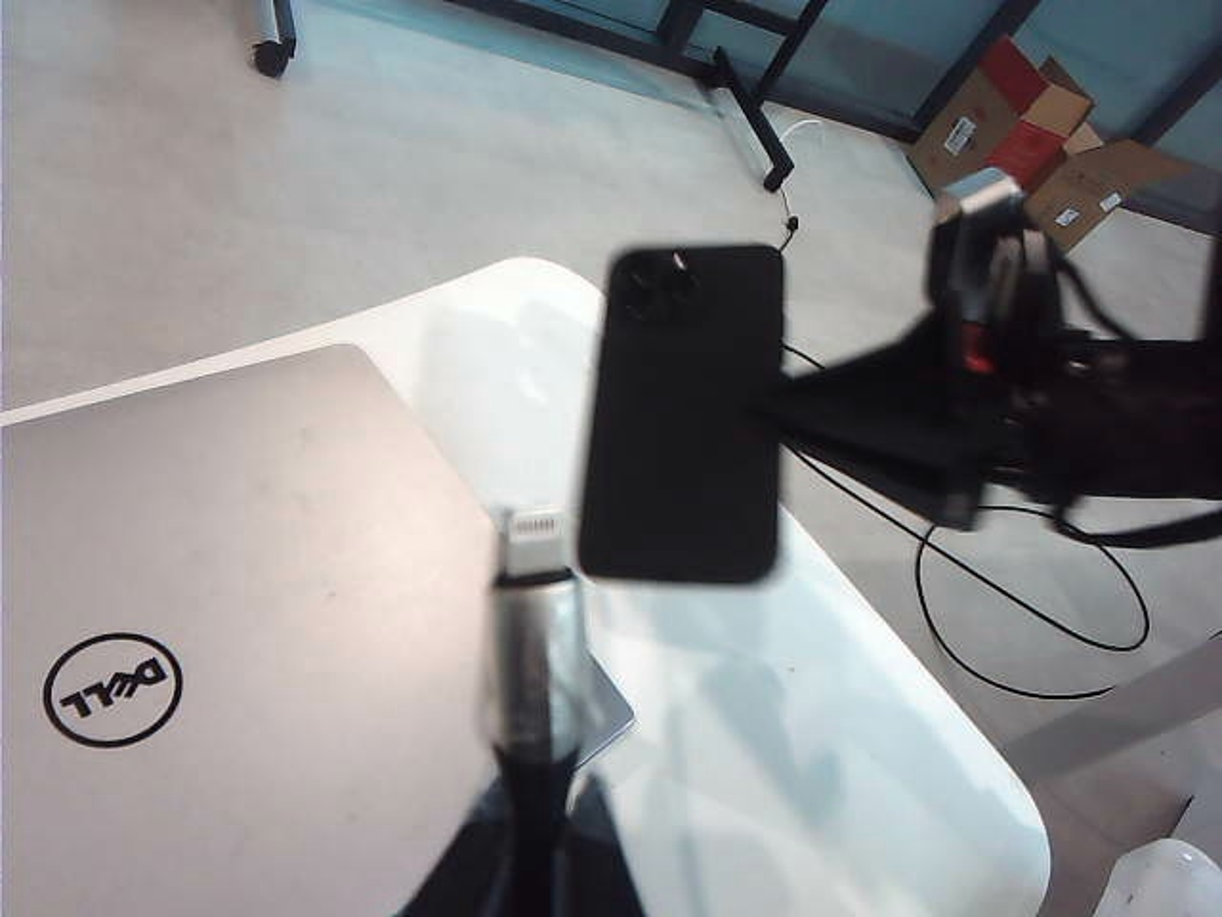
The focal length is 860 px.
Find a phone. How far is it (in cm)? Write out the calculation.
Position in the image: (684, 453)
Edge pixels: (595, 409), (761, 415)
Span in the image = √((761 − 595)² + (415 − 409)²) = 166 px
Real span ≈ 6.8 cm
Distance = focal length × real span ÷ span in the image = 860 × 6.8 ÷ 166 = 35.2 cm
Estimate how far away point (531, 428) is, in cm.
47.2
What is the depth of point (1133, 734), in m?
1.009
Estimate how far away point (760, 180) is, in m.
2.379
